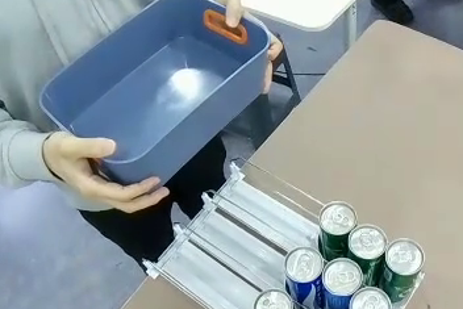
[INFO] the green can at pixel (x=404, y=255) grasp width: 1.8 in
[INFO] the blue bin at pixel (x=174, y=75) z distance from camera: 26.7 in
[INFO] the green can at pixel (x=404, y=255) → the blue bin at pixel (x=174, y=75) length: 16.6 in
